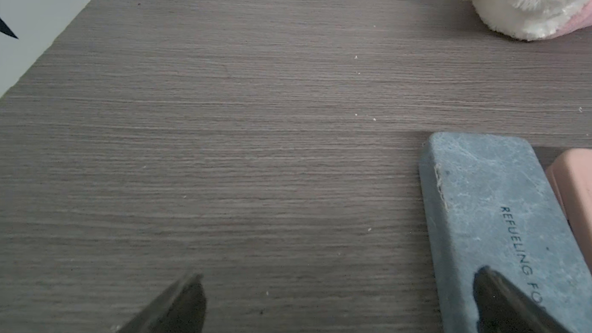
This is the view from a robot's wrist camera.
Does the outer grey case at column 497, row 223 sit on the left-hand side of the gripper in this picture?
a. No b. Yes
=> a.
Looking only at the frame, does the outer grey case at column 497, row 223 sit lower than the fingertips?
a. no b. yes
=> a.
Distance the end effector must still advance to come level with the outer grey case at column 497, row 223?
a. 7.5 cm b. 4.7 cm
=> b.
